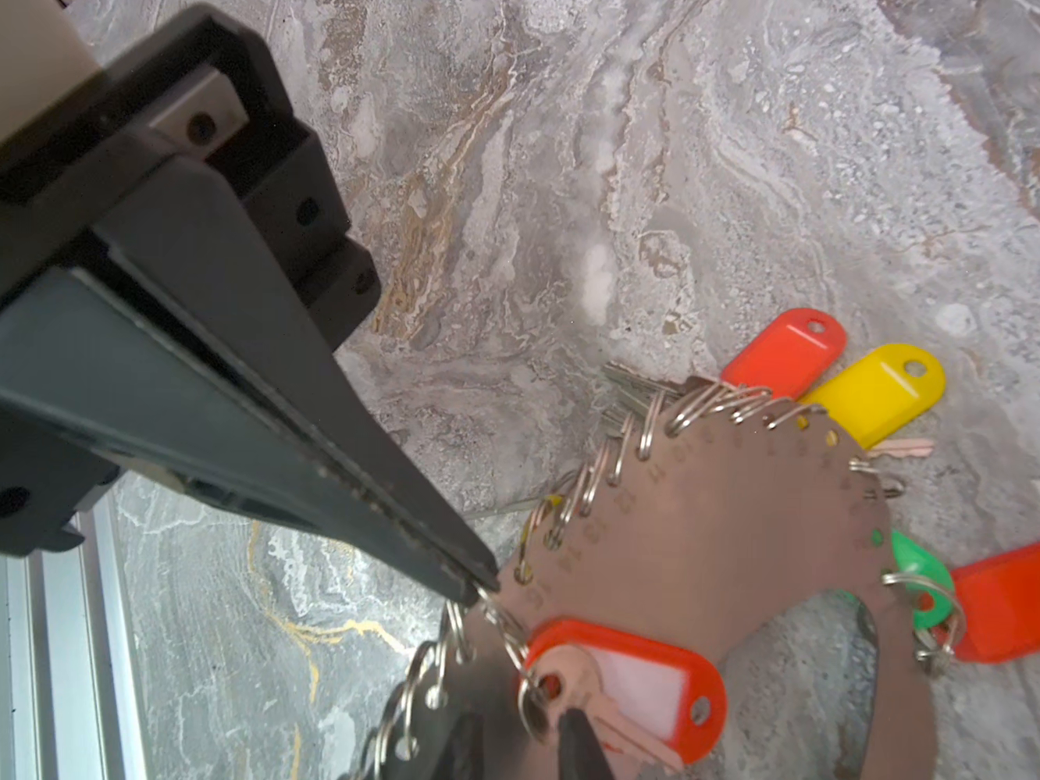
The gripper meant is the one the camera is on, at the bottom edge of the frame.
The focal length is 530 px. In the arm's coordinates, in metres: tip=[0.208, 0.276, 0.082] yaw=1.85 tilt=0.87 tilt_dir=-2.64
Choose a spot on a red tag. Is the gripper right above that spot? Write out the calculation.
Red tag: pixel (643, 696)
Spot straight below the gripper: (523, 733)
Offset right in the image ≈ 0.022 m
Offset up in the image ≈ 0.005 m
Image right, in the arm's axes = (cos(yaw), sin(yaw)) = (cos(1.85), sin(1.85)) = (-0.276, 0.961)
Image up, in the arm's axes = (-sin(yaw), cos(yaw)) = (-0.961, -0.276)
Move = offset right × image right + offset up × image up = 0.022 × (-0.276, 0.961) + 0.005 × (-0.961, -0.276) = (-0.011, 0.020) m
Goal = tip + move = (0.208, 0.276) + (-0.011, 0.020) = (0.197, 0.296) m
Length of the move = √((-0.011)² + 0.020²) = 0.023 m
Lined up (within 0.02 m)? 0.023 ≥ 0.02, so no
